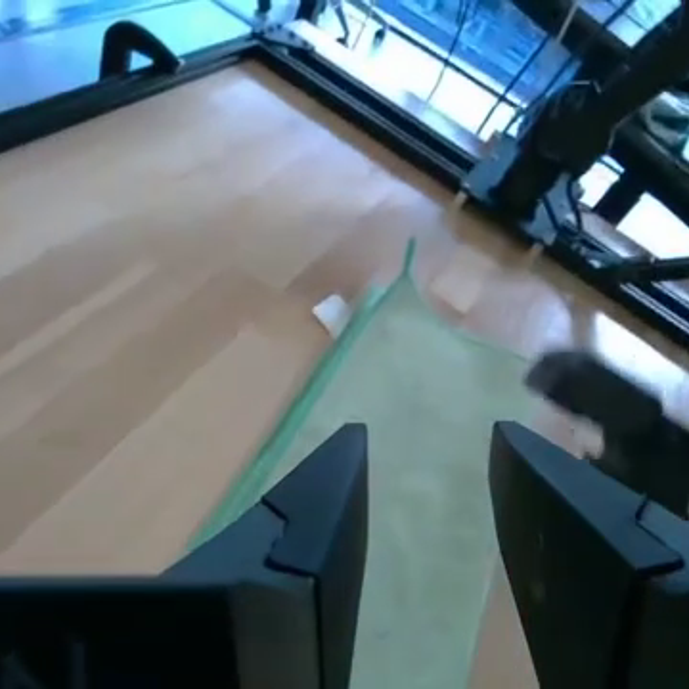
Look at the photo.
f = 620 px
### Compute the x-y correction (tool frame, no approach) needed to point the gripper at the towel seen at (429,527). Give it in meters. Use signs: + is right and up.
[0.033, -0.207]

### How far ahead of the fingertips is the towel seen at (429,527), measured along the gripper's pointing direction (meters)?
0.267

